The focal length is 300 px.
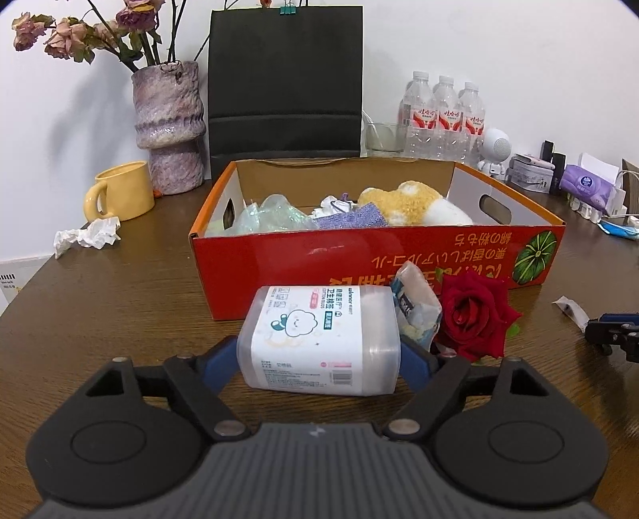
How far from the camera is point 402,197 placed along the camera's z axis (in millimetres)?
303

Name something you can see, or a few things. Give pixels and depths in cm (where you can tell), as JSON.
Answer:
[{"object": "red cardboard box", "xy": [360, 256], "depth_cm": 19.9}, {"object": "clear cotton-swab box", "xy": [320, 339]}, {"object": "small packet", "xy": [417, 308], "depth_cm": 14.4}]

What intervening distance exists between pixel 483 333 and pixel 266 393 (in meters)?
0.136

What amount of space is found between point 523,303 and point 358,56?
0.433 metres

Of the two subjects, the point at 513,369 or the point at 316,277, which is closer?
the point at 513,369

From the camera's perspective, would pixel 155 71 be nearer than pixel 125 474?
No

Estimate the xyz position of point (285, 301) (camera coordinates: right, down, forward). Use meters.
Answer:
(-0.017, 0.018, 0.157)

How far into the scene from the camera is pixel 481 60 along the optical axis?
49.5 cm

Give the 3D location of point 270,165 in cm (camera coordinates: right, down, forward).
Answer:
(-6.4, -13.5, 37.7)

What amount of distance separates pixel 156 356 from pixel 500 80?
2.738 ft

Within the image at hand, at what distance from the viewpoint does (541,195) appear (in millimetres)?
580

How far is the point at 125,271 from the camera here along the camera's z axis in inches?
10.98

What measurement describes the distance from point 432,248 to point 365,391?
11.8 centimetres

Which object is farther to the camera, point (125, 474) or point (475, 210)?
point (475, 210)

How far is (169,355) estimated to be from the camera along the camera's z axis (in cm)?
18.7

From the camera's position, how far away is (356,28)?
0.370 m

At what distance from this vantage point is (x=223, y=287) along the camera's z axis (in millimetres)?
200

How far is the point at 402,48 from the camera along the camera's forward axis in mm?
485
